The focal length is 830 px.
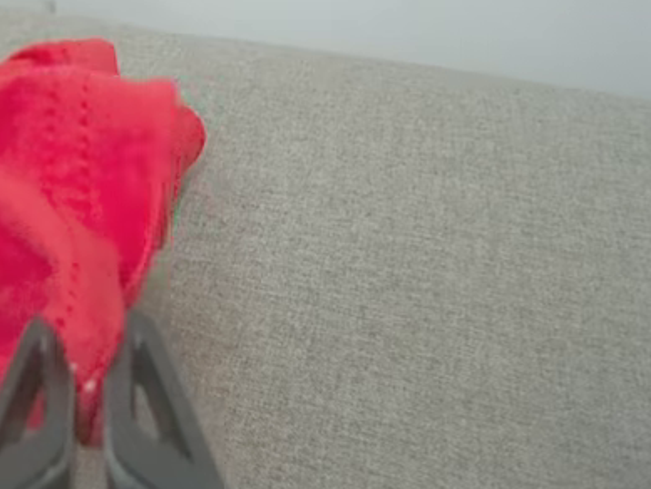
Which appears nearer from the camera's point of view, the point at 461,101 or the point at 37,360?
the point at 37,360

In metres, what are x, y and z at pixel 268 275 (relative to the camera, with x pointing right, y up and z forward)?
(-0.016, -0.008, 0.225)

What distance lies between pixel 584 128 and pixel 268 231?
13.1 cm

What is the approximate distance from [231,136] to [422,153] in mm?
61

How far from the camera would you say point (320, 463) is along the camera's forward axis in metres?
0.187

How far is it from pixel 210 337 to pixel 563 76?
346 millimetres

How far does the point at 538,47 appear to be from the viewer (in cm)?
48.5

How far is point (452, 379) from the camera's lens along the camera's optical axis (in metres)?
0.211

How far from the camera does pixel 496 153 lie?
0.288 m

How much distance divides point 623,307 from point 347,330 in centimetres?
7.5

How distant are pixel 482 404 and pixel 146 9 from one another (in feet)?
1.196

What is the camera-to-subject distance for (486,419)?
0.669ft

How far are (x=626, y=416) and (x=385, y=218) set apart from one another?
0.261 ft

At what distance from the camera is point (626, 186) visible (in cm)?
28.3

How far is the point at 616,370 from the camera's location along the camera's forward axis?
0.222 metres

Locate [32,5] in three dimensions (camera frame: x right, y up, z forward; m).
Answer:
(-0.184, 0.153, 0.498)

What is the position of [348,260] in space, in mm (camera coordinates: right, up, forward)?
(5, -4, 234)

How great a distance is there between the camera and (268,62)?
1.058 ft

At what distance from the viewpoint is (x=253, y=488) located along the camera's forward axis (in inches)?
7.06
